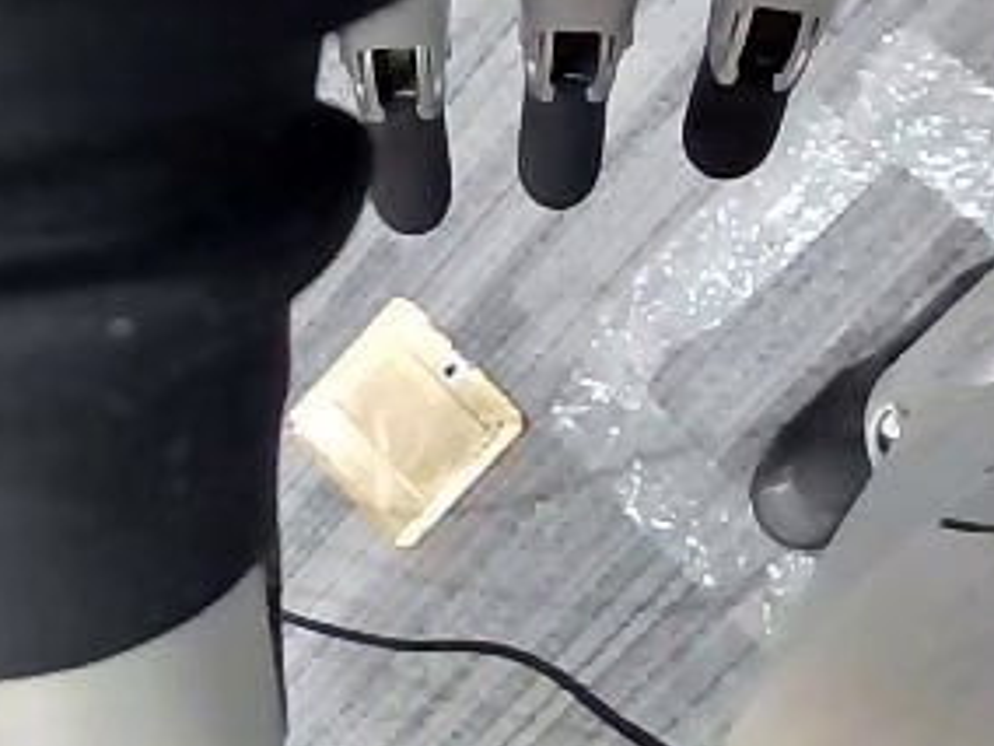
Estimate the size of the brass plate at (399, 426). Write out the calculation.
Actual size ≈ 10.5 cm
Endpoints: (340, 489), (464, 360)
Size in the image = √((464 - 340)² + (489 - 360)²) = 179 px
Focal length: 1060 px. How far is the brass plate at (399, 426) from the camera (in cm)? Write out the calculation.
Depth = focal length × actual size / size in the image = 1060 × 10.5 / 179 = 62.2 cm
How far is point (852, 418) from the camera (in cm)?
51.5
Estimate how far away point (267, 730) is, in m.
0.077
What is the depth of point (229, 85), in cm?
4.9
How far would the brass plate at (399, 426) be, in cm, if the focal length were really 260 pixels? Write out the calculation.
Depth = focal length × actual size / size in the image = 260 × 10.5 / 179 = 15.3 cm
